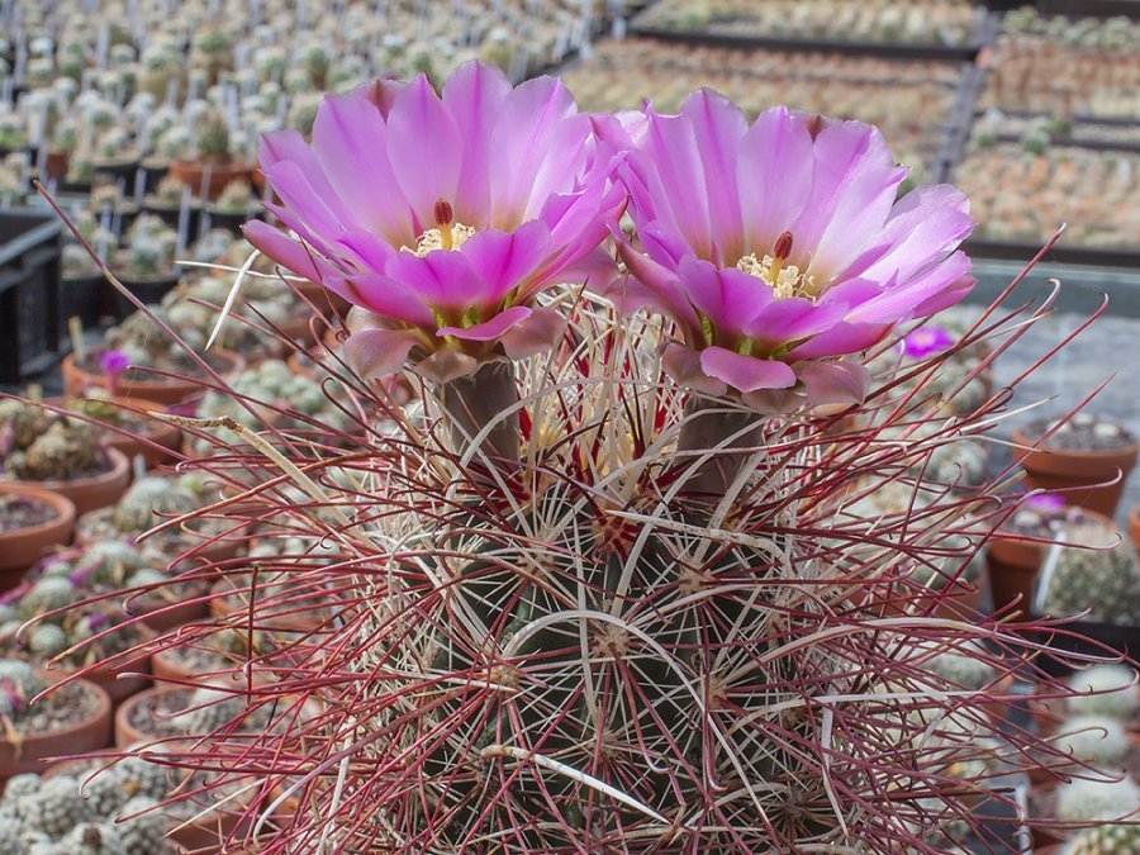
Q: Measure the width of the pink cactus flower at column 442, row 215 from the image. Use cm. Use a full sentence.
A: The estimated width of the pink cactus flower at column 442, row 215 is 6.5 centimeters.
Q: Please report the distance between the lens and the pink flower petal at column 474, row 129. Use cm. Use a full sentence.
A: From where the picture was taken, the pink flower petal at column 474, row 129 is about 41.5 centimeters away.
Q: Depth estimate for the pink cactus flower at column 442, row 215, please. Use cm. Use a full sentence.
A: The camera sees the pink cactus flower at column 442, row 215 at a depth of 41.0 centimeters.
